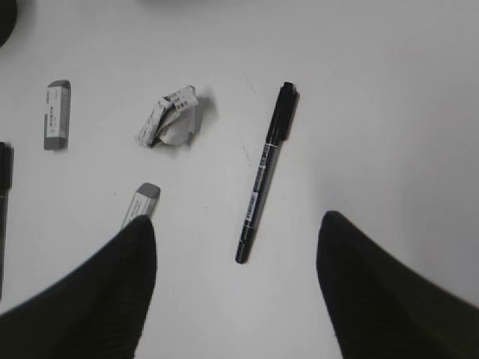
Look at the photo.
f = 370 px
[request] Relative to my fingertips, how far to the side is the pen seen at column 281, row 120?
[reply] 3.6 cm to the right
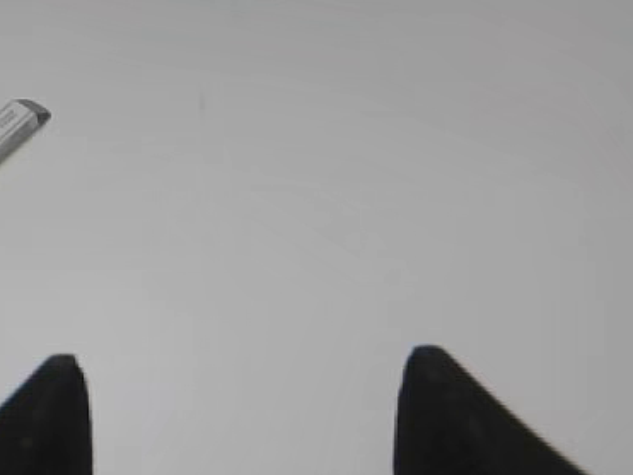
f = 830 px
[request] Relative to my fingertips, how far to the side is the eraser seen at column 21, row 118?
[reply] 10.5 cm to the left
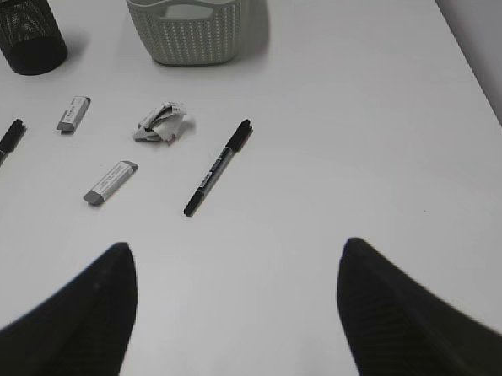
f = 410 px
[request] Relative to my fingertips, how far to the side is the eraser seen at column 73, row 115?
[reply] 18.5 cm to the left
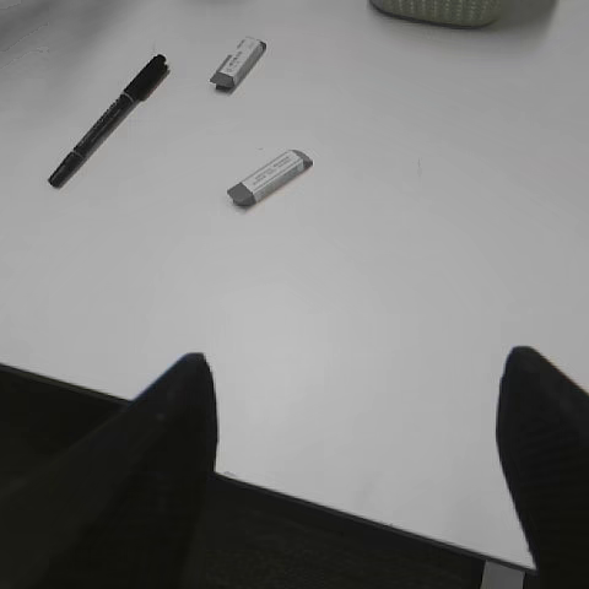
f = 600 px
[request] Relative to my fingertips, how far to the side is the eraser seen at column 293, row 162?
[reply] 4.0 cm to the left
